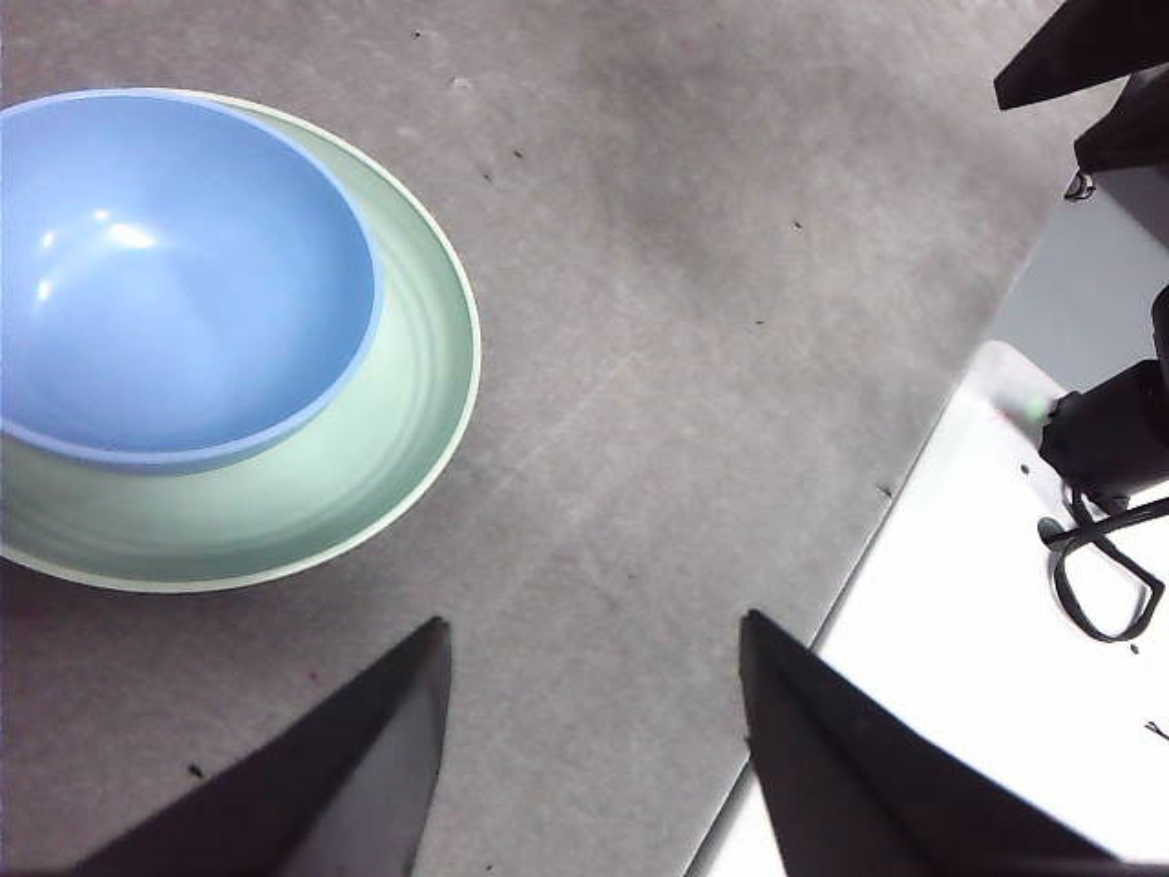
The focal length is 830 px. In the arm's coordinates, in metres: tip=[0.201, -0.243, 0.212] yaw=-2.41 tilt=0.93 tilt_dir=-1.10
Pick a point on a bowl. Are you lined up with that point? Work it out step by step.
Bowl: at (163, 274)
Where the gripper would land if lowered vertically: (418, 798)
Offset right in the picture ≈ -0.110 m
Offset up in the picture ≈ 0.157 m
Picture right, in the arm's axes = (cos(yaw), sin(yaw)) = (cos(-2.41), sin(-2.41)) = (-0.744, -0.668)
Picture up, in the arm's axes = (-sin(yaw), cos(yaw)) = (0.668, -0.744)
Move = offset right · picture right + offset up · picture up = -0.110 · (-0.744, -0.668) + 0.157 · (0.668, -0.744) = (0.187, -0.043) m
Goal = tip + move = (0.201, -0.243) + (0.187, -0.043) = (0.388, -0.286) m
Distance to move = √(0.187² + (-0.043)²) = 0.192 m
Lined up (within 0.02 m)? 0.192 ≥ 0.02, so no
